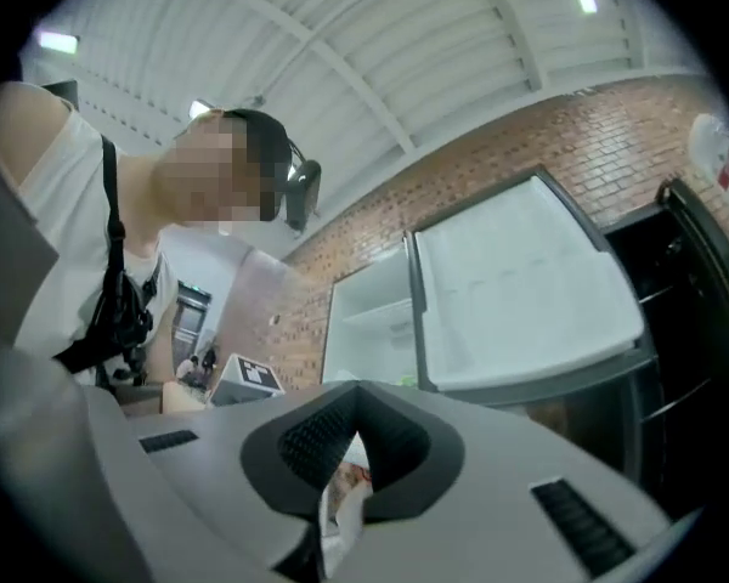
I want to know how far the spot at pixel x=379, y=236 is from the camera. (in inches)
49.9
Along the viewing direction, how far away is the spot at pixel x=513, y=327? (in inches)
9.6
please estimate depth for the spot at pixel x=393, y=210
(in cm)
127.8
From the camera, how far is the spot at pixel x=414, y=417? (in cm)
6.3
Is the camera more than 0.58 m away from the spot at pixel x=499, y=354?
No.
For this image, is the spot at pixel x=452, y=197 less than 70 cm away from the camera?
No.
